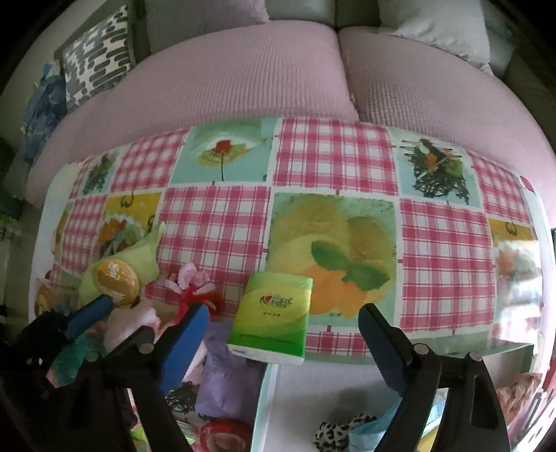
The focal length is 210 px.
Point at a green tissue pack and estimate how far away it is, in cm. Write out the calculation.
Location: (273, 313)
Edge pixels: (236, 312), (307, 322)
Size in the image = sqrt((307 - 236)^2 + (322 - 312)^2) = 72 px
Physical size ≈ 4.6 cm
Distance from the camera = focal length * physical size / size in the image = 210 * 4.6 / 72 = 13.4 cm
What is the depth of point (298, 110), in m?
0.249
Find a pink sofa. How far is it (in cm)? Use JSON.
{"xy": [243, 72], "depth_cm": 27.3}
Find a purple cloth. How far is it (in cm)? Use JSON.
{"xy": [222, 379], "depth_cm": 14.6}
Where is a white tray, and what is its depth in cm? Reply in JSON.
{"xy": [263, 396], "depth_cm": 12.7}
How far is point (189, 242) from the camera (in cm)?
19.3
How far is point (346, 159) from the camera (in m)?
0.195
